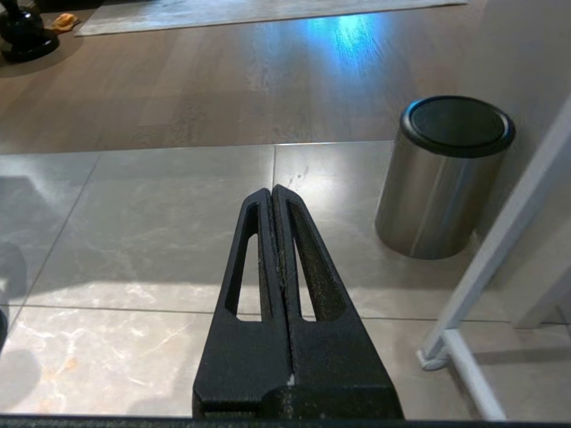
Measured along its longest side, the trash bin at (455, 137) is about 35.9 centimeters.
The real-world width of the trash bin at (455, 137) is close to 20.7 centimeters.
